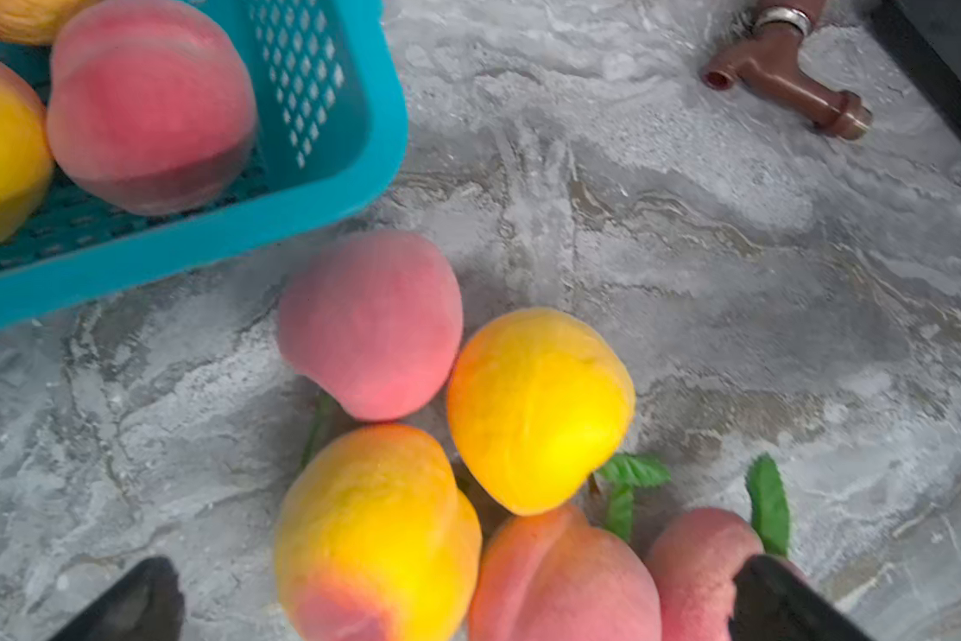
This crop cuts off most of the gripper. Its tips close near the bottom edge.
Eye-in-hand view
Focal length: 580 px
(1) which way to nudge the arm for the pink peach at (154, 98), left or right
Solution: That's left.
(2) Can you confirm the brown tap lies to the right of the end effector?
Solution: yes
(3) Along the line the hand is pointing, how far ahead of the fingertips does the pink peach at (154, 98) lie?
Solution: Approximately 14.4 cm.
